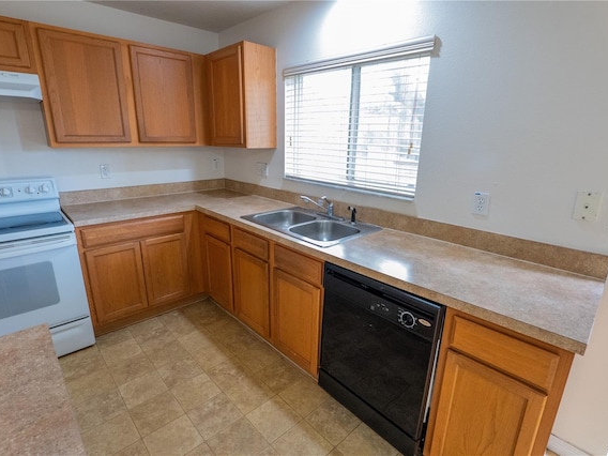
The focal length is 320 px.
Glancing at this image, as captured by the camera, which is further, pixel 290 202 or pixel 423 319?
pixel 290 202

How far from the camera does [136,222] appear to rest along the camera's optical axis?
2.39 metres

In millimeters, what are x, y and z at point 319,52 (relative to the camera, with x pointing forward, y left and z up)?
(2237, -107, 1212)

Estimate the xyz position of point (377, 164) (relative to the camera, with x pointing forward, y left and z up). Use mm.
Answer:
(2074, -470, 409)

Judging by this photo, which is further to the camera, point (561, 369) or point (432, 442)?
point (432, 442)

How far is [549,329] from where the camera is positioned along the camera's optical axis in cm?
102

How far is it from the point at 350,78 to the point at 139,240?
1912 mm

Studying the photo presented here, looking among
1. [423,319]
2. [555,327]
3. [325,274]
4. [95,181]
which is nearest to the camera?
[555,327]

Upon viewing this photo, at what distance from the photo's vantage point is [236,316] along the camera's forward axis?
258 centimetres

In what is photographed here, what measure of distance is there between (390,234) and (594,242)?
35.9 inches

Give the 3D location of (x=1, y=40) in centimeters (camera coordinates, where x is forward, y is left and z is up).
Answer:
(190, 179, 111)

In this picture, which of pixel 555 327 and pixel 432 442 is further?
pixel 432 442

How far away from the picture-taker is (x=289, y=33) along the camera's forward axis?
2.42 metres

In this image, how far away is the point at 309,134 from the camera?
8.13ft

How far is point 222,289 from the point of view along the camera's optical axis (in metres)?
2.66

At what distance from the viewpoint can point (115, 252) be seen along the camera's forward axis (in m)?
2.34

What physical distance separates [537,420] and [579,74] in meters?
1.33

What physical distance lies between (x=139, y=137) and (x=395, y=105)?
1.95 metres

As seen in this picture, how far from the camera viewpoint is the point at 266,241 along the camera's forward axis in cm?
205

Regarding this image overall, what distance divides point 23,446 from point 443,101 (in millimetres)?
1986

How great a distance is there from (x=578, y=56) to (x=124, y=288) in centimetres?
294

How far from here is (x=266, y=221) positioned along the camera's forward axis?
7.85 ft

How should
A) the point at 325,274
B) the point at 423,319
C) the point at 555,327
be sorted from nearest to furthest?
the point at 555,327, the point at 423,319, the point at 325,274
